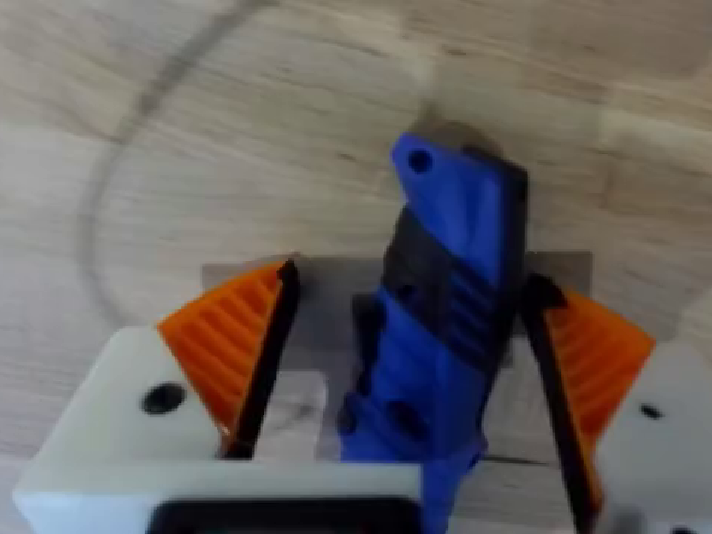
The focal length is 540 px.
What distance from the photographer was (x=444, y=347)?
169 millimetres

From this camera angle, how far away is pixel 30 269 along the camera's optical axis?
205 mm

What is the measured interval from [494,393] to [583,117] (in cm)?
11.2

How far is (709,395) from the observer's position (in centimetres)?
13.1

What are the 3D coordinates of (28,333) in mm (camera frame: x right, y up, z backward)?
(-122, -25, -214)

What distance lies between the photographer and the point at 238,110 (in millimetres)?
182

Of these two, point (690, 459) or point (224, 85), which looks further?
point (224, 85)

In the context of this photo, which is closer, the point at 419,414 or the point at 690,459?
the point at 690,459

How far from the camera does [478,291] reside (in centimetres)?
16.3

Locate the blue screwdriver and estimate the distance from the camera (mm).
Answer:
[438, 310], 166 mm

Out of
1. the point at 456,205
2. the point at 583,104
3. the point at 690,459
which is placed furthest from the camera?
the point at 583,104

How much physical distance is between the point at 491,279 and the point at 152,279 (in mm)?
123

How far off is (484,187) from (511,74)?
1.88 inches

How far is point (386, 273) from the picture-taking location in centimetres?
17.4

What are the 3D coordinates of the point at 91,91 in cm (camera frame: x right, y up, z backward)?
(-8.5, 5.7, -18.2)

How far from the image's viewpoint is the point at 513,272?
0.166 meters

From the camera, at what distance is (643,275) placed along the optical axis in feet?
0.647

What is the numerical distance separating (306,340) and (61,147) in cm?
10.7
